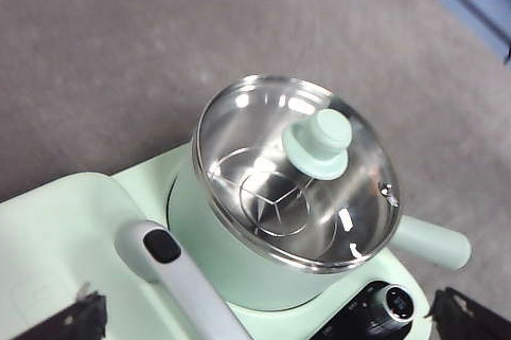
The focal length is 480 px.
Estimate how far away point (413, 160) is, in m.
0.614
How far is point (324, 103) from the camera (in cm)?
38.0
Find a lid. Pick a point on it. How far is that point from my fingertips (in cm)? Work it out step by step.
Where the fingertips would meet: at (275, 305), depth ≈ 12.3 cm
Lid: at (296, 171), depth ≈ 33.1 cm
Ahead = object depth - fingertip depth = 33.1 - 12.3 = 20.8 cm
Right of the fingertips ≈ 1.6 cm
Down from the fingertips ≈ -4.3 cm
Distance = √(ahead² + right² + down²) = √(20.8² + 1.6² + (-4.3)²) = 21.3 cm
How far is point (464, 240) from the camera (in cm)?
39.3
